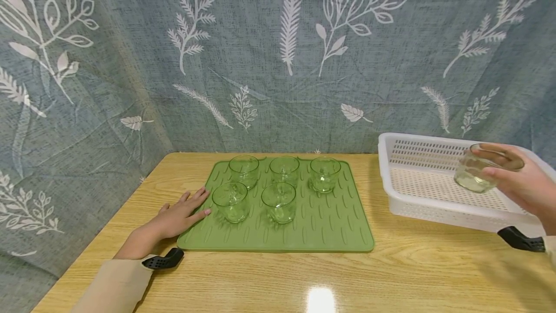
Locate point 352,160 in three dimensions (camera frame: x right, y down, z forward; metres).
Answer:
(0.199, 0.016, 0.657)

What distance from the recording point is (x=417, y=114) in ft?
1.95

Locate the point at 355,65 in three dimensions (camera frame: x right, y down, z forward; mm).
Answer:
(162, -237, 509)

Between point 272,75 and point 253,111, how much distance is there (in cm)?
12.3

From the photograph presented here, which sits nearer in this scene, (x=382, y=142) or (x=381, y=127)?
(x=382, y=142)

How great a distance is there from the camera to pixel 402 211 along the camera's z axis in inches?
18.37

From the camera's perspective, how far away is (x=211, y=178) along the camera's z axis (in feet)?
1.97

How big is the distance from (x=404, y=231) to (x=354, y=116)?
339mm

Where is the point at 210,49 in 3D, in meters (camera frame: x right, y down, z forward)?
(-0.178, -0.274, 0.498)

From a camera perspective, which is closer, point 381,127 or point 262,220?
point 262,220

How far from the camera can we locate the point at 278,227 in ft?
1.53

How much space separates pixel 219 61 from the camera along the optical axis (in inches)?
20.16

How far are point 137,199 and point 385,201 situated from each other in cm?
62.9

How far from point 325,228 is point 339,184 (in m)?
0.15

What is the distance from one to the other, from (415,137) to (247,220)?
510 mm

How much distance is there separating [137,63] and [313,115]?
46.5 centimetres

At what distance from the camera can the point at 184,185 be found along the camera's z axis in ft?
1.93

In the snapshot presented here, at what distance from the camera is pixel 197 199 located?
0.52m

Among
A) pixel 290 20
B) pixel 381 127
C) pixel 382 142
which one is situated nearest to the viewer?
pixel 290 20

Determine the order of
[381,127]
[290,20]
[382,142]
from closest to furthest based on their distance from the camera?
[290,20], [382,142], [381,127]

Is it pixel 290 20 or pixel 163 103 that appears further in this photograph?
pixel 163 103

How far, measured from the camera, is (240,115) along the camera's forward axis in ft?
2.00

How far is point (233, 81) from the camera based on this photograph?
1.777ft
